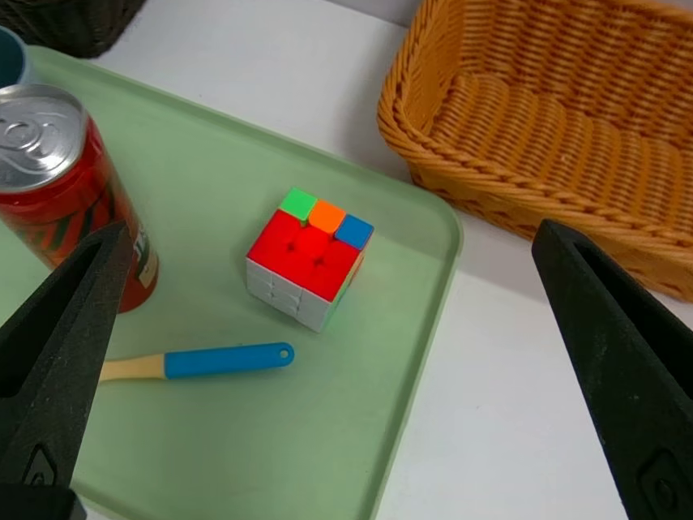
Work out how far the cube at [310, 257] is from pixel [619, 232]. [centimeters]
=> Approximately 16.7 centimeters.
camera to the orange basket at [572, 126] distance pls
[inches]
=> Approximately 16.9 inches.
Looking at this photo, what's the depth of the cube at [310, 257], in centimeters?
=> Approximately 29.7 centimeters.
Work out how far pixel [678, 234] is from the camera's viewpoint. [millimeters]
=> Approximately 303 millimeters.
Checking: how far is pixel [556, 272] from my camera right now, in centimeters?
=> Approximately 11.4 centimeters.
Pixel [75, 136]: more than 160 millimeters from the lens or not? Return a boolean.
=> True
